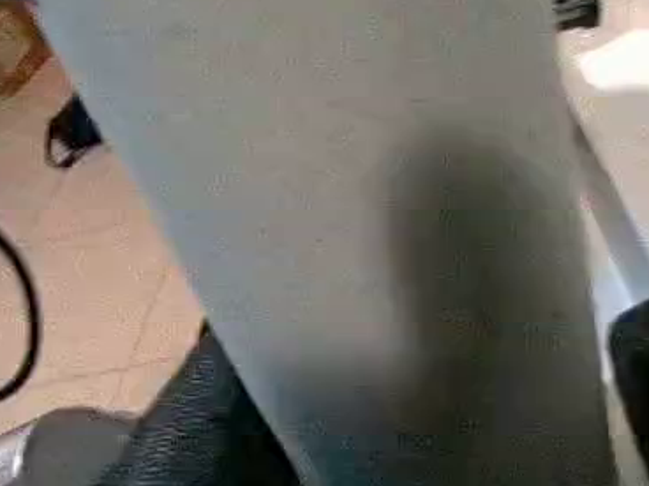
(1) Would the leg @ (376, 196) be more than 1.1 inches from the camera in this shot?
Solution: yep
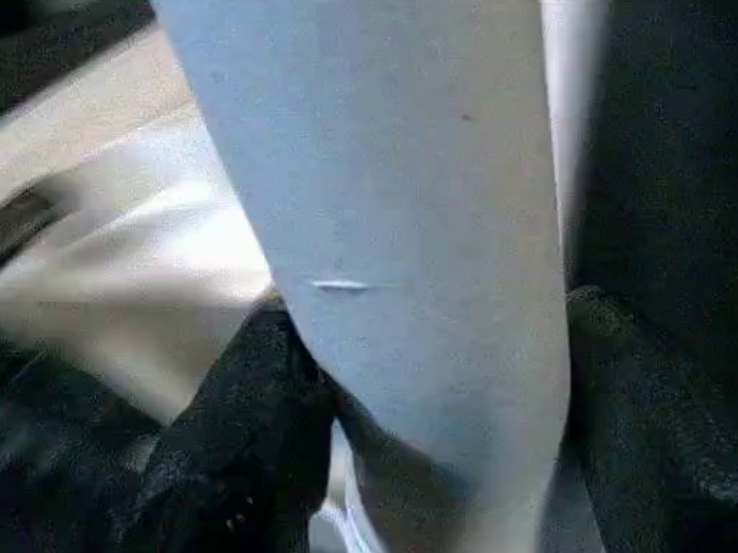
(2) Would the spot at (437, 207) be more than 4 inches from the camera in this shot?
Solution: nope
